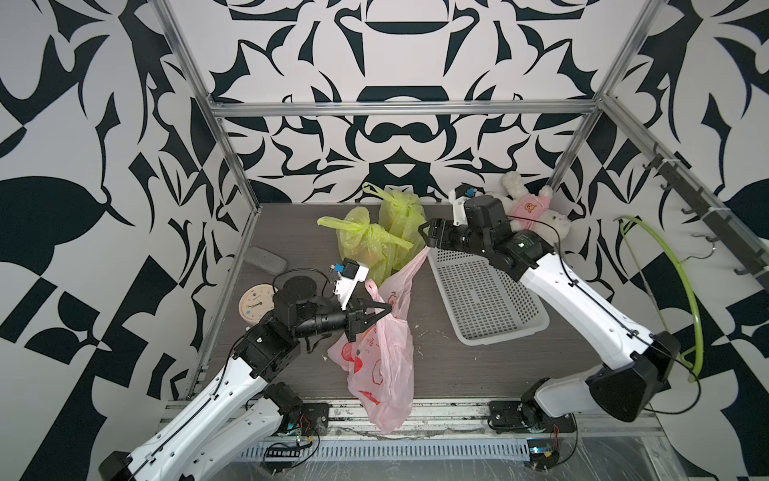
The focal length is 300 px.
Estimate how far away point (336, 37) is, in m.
0.81
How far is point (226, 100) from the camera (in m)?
0.94
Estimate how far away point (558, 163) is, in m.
1.12
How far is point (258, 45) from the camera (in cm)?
82.4
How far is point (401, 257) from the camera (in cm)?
98.0
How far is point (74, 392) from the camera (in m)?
0.54
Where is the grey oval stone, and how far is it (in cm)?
(273, 264), 100.8 cm
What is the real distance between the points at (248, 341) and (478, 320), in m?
0.65
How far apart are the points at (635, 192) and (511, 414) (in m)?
0.67
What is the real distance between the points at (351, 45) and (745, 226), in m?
0.95
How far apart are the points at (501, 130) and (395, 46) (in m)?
0.45
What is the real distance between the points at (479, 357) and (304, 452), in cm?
50.2
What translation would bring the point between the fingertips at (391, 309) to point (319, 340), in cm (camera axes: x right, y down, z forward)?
-14.5, 6.0, -1.7
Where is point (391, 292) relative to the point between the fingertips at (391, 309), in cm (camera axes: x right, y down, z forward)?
0.5, 0.0, 18.4
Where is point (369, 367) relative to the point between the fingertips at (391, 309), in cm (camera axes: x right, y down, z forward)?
-5.0, 15.9, 8.6
